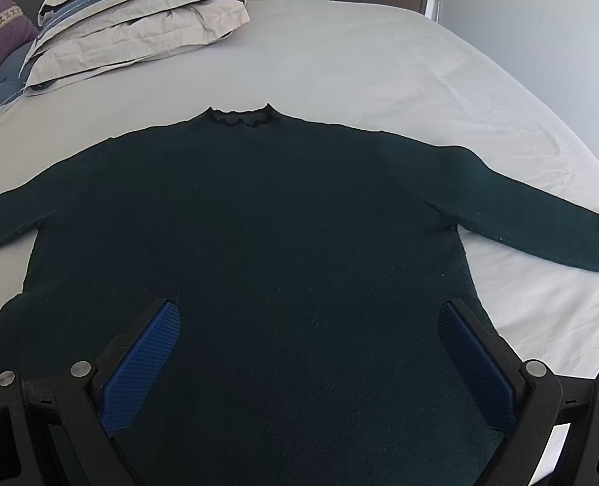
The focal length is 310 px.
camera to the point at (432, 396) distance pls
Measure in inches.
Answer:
8.8 in
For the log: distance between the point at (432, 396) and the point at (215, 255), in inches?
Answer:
9.3 in
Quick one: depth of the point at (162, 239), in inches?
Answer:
12.4 in
